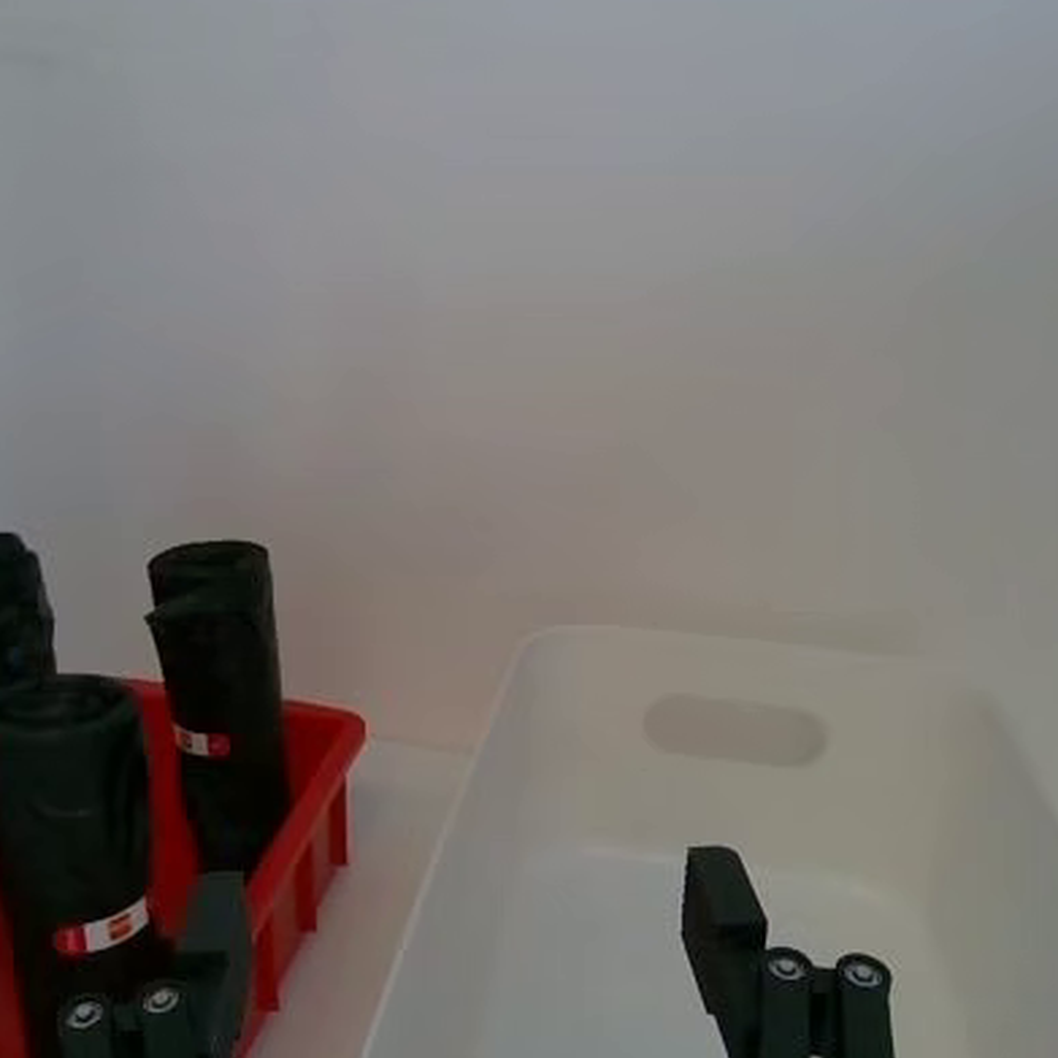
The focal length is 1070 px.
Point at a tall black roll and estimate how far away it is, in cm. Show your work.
Location: (215, 626)
Edge pixels: (171, 712), (279, 702)
Size in the image = √((279 - 171)² + (712 - 702)²) = 108 px
True size ≈ 4.2 cm
Distance from the camera = focal length × true size / size in the image = 1070 × 4.2 / 108 = 41.6 cm
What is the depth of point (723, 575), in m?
0.521
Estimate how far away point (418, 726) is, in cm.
59.8
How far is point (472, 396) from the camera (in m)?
0.520
